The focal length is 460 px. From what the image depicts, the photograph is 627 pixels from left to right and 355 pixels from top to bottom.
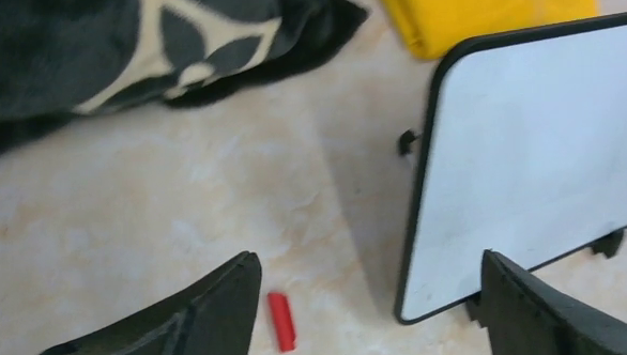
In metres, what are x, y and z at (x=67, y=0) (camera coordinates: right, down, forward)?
(-0.113, -0.082, 0.234)

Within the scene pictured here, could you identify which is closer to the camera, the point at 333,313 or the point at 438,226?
the point at 438,226

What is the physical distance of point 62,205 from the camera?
32.4 centimetres

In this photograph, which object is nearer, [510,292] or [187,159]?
[510,292]

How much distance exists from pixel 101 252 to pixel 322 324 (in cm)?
15.7

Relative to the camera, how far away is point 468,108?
0.715 ft

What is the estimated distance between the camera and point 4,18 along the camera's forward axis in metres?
0.226

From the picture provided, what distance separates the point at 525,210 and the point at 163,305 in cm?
26.3

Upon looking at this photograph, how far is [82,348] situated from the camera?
0.074 metres

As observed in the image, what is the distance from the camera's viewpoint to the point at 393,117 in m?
0.410

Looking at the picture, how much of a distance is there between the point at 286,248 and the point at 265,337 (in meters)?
0.065

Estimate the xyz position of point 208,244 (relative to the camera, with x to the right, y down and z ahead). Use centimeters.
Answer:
(-7.3, 4.8, 33.5)

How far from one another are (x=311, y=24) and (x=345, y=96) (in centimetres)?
6.7

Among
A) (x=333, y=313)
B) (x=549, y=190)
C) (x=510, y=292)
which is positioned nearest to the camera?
(x=510, y=292)

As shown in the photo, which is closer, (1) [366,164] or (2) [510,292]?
(2) [510,292]

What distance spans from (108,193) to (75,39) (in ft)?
0.391

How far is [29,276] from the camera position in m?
0.305

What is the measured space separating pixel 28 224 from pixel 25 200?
0.016m

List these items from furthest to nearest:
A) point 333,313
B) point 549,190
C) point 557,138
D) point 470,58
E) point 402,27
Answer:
point 402,27 → point 333,313 → point 549,190 → point 557,138 → point 470,58

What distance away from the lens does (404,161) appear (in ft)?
1.300

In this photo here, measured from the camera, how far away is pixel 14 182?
1.062ft

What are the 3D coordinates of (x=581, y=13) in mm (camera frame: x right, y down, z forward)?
(294, -181, 483)

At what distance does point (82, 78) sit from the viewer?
26.5cm
